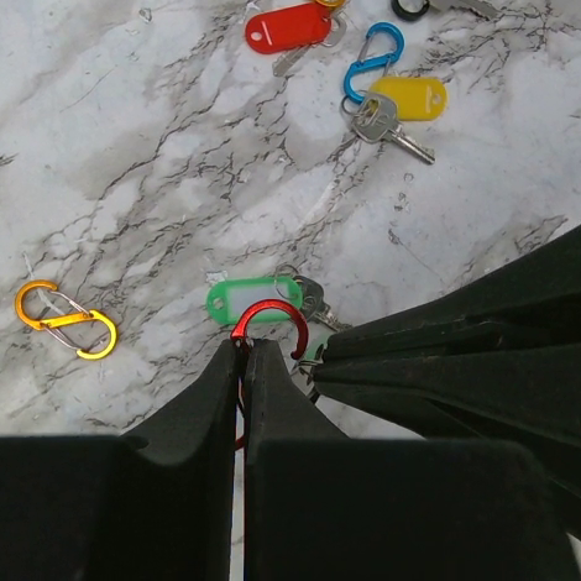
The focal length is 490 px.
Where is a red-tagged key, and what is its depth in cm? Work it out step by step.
Position in the image: (282, 30)
Edges: (246, 37), (329, 19)
Size in pixels = √((329 - 246)² + (37 - 19)²) = 85 px
Real size ≈ 4.7 cm
Depth = focal length · real size / size in pixels = 490 · 4.7 / 85 = 27.1 cm
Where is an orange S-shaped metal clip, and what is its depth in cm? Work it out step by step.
Position in the image: (51, 324)
Edges: (20, 291), (112, 349)
Size in pixels = √((112 - 20)² + (349 - 291)²) = 109 px
Real size ≈ 5.1 cm
Depth = focal length · real size / size in pixels = 490 · 5.1 / 109 = 22.9 cm
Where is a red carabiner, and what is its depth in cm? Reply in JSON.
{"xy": [273, 303], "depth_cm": 15.2}
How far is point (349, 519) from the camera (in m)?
0.031
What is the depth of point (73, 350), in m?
0.232
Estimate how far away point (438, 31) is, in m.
0.283
